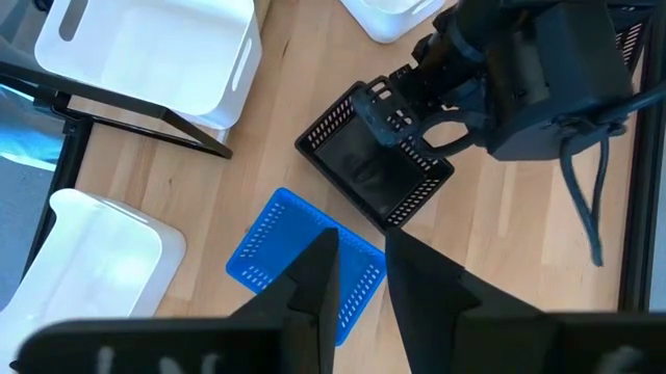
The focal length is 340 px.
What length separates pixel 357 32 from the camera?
0.46m

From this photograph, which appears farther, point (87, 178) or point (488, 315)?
point (87, 178)

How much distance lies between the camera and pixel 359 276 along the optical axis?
16.26 inches

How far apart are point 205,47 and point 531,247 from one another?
484 millimetres

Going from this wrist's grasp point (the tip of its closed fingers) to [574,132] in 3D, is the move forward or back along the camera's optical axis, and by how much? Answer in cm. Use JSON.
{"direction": "forward", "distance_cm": 6.5}

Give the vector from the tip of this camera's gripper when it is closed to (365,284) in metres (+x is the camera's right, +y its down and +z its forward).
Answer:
(0.028, 0.096, 0.280)

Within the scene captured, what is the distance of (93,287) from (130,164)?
0.541 ft

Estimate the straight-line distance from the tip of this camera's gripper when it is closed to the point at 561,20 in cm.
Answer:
15.5

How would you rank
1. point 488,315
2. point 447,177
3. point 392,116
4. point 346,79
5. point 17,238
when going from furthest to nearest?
point 17,238, point 346,79, point 447,177, point 392,116, point 488,315

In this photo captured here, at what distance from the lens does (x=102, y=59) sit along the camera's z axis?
39.9 centimetres

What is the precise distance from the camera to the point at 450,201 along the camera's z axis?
0.43 meters

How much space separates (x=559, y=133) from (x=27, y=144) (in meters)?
0.61

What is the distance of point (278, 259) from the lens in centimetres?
42.2

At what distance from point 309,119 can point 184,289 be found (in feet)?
0.89

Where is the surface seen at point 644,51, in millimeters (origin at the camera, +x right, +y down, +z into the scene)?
(422, -182, 448)

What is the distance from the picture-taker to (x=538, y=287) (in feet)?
1.37

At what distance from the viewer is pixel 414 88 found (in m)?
0.28

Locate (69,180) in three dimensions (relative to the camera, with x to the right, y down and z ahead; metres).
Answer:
(-0.351, -0.008, 0.440)

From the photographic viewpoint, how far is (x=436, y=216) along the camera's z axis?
1.406ft

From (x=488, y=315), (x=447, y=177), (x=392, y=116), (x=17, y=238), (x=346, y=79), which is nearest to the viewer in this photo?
(x=488, y=315)

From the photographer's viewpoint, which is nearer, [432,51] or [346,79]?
[432,51]

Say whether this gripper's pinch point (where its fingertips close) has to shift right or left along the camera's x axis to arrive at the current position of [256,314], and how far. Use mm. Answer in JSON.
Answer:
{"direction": "left", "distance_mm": 23}

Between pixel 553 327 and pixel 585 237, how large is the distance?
0.49m

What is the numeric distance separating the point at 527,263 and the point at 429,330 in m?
0.42

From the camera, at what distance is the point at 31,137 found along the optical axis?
1.492ft

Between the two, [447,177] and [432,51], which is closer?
[432,51]

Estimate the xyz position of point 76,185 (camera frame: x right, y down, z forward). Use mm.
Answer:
(-344, -1, 444)
